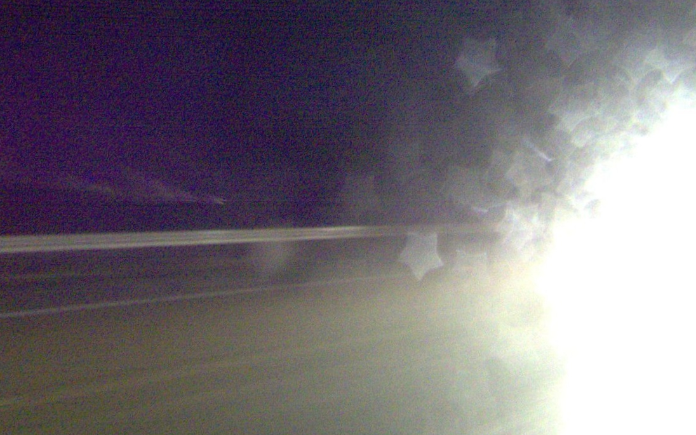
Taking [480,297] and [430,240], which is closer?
[480,297]

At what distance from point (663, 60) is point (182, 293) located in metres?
8.35

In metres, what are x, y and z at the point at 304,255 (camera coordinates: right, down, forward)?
(-1.07, 0.90, 15.67)

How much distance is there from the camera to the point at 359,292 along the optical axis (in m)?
10.1

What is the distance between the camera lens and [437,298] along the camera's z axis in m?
9.50

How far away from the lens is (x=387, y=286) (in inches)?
419

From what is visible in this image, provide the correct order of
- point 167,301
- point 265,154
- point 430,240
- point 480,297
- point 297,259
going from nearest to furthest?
point 167,301 → point 480,297 → point 297,259 → point 430,240 → point 265,154

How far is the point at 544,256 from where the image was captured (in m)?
16.8

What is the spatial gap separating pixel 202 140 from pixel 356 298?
1356 cm

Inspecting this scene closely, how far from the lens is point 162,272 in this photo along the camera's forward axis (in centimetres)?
1290

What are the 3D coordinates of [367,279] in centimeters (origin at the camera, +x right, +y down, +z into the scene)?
(37, 109, 1167)

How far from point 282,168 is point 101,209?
7.09 meters

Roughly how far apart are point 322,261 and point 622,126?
13145 millimetres

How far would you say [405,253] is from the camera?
1721 centimetres

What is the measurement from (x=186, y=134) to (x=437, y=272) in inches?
415

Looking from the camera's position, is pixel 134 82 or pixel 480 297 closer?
pixel 480 297

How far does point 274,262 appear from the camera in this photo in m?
14.9

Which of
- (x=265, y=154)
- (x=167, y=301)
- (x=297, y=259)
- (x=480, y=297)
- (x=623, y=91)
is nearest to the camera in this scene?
(x=623, y=91)

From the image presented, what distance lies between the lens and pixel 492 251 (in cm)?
1810

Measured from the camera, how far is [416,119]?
2.29 metres

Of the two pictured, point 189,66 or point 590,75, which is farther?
point 189,66

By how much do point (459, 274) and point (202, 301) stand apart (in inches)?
216

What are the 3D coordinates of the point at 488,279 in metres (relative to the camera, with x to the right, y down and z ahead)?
(2.59, 1.11, 11.70)
